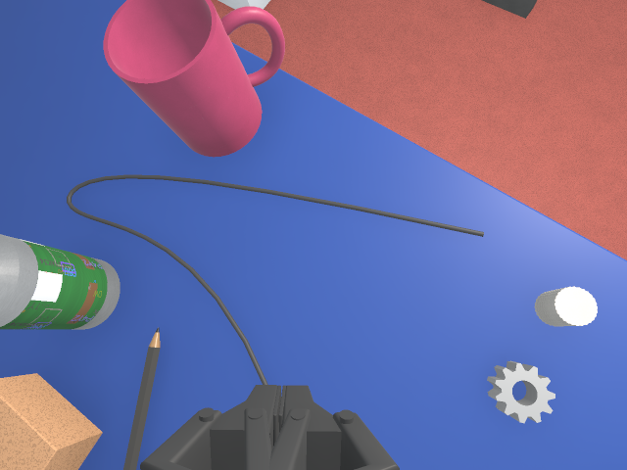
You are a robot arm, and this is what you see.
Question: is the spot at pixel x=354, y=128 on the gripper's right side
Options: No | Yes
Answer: Yes

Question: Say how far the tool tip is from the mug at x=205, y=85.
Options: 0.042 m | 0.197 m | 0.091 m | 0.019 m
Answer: 0.197 m

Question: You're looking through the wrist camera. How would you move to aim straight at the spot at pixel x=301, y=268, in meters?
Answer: right 0.002 m and up 0.010 m

